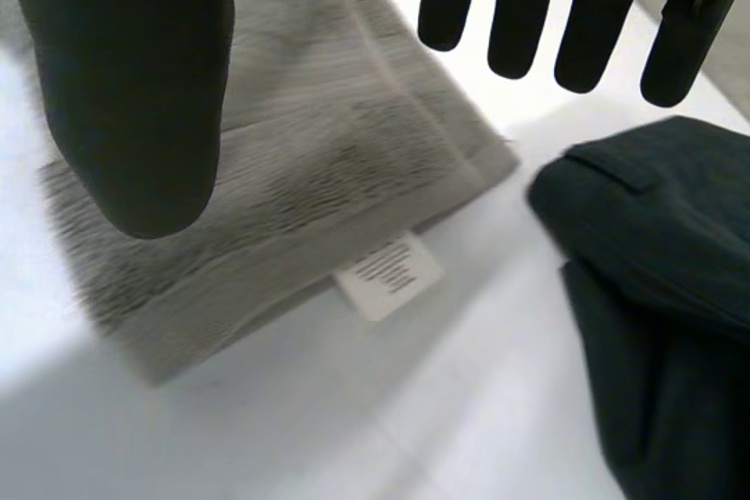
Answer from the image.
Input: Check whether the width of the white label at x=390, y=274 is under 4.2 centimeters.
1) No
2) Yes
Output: 2)
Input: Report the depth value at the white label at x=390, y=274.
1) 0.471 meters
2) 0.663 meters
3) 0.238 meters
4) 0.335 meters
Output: 3)
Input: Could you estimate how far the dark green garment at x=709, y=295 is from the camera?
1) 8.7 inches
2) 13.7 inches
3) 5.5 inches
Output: 1)
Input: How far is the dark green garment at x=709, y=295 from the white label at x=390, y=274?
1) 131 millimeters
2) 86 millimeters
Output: 1)
